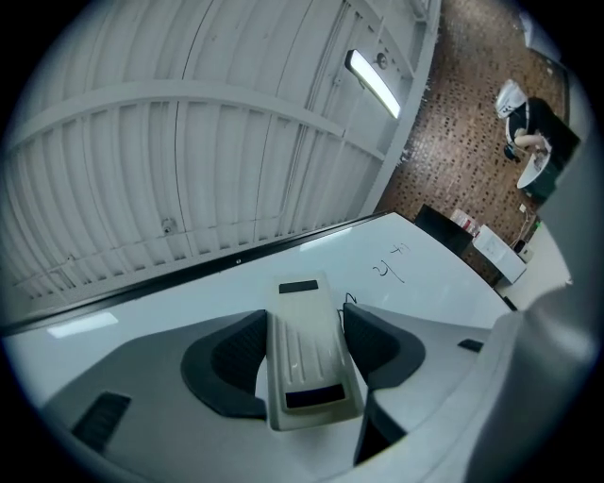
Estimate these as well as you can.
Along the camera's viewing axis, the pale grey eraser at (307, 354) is 0.070 m out.
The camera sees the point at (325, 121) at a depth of 1.111 m.
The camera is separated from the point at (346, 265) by 0.187 m.
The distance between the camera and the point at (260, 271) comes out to 0.147 m.
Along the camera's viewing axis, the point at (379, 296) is 0.157 m out.
